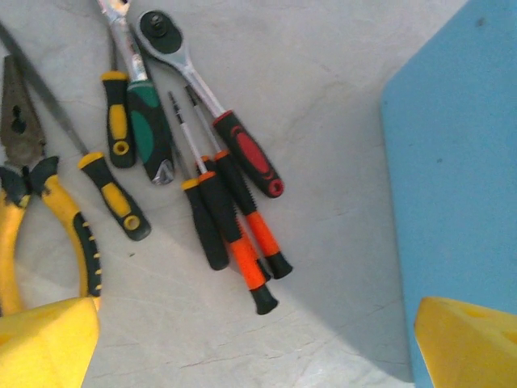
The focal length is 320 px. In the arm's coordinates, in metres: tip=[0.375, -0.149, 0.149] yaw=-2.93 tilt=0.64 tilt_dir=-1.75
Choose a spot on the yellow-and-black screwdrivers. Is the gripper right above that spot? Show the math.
Yellow-and-black screwdrivers: pixel (113, 194)
Spot straight below the gripper: (204, 271)
Error right in the image ≈ -0.057 m
Error up in the image ≈ 0.049 m
Image right, in the arm's axes = (cos(yaw), sin(yaw)) = (cos(-2.93), sin(-2.93)) = (-0.978, -0.210)
Image up, in the arm's axes = (-sin(yaw), cos(yaw)) = (0.210, -0.978)
Move = error right × image right + error up × image up = -0.057 × (-0.978, -0.210) + 0.049 × (0.210, -0.978) = (0.066, -0.036) m
Target = tip + move = (0.375, -0.149) + (0.066, -0.036) = (0.441, -0.185) m
Length of the move = √(0.066² + (-0.036)²) = 0.075 m
Lined up (within 0.02 m)? 0.075 ≥ 0.02, so no
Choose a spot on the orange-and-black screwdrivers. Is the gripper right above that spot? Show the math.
Orange-and-black screwdrivers: pixel (237, 243)
Spot straight below the gripper: (204, 271)
Error right in the image ≈ 0.017 m
Error up in the image ≈ 0.019 m
Image right, in the arm's axes = (cos(yaw), sin(yaw)) = (cos(-2.93), sin(-2.93)) = (-0.978, -0.210)
Image up, in the arm's axes = (-sin(yaw), cos(yaw)) = (0.210, -0.978)
Move = error right × image right + error up × image up = 0.017 × (-0.978, -0.210) + 0.019 × (0.210, -0.978) = (-0.013, -0.022) m
Target = tip + move = (0.375, -0.149) + (-0.013, -0.022) = (0.362, -0.171) m
Length of the move = √((-0.013)² + (-0.022)²) = 0.026 m
Lined up (within 0.02 m)? 0.026 ≥ 0.02, so no
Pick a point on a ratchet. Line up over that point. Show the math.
Ratchet: pixel (212, 101)
Spot straight below the gripper: (204, 271)
Error right in the image ≈ 0.002 m
Error up in the image ≈ 0.114 m
Image right, in the arm's axes = (cos(yaw), sin(yaw)) = (cos(-2.93), sin(-2.93)) = (-0.978, -0.210)
Image up, in the arm's axes = (-sin(yaw), cos(yaw)) = (0.210, -0.978)
Move = error right × image right + error up × image up = 0.002 × (-0.978, -0.210) + 0.114 × (0.210, -0.978) = (0.022, -0.112) m
Target = tip + move = (0.375, -0.149) + (0.022, -0.112) = (0.397, -0.261) m
Length of the move = √(0.022² + (-0.112)²) = 0.114 m
Lined up before moving (within 0.02 m)? 0.114 ≥ 0.02, so no
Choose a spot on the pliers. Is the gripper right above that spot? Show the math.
Pliers: pixel (63, 204)
Spot straight below the gripper: (204, 271)
Error right in the image ≈ -0.085 m
Error up in the image ≈ 0.043 m
Image right, in the arm's axes = (cos(yaw), sin(yaw)) = (cos(-2.93), sin(-2.93)) = (-0.978, -0.210)
Image up, in the arm's axes = (-sin(yaw), cos(yaw)) = (0.210, -0.978)
Move = error right × image right + error up × image up = -0.085 × (-0.978, -0.210) + 0.043 × (0.210, -0.978) = (0.092, -0.024) m
Target = tip + move = (0.375, -0.149) + (0.092, -0.024) = (0.467, -0.173) m
Length of the move = √(0.092² + (-0.024)²) = 0.095 m
Lined up (within 0.02 m)? 0.095 ≥ 0.02, so no
